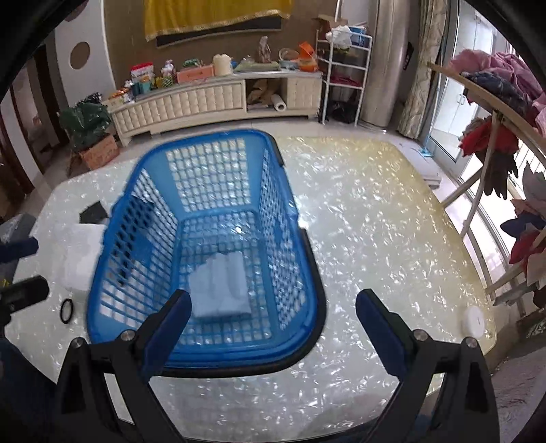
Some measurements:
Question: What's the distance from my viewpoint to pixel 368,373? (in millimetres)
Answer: 186 mm, roughly.

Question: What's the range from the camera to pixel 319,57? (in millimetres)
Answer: 1117 mm, roughly.

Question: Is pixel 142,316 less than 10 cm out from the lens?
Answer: Nope.

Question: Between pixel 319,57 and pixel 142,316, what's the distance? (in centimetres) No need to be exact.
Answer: Around 174 cm, point to point.

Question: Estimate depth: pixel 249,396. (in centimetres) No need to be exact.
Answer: It's roughly 18 cm from the lens.

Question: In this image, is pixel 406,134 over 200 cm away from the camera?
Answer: Nope.

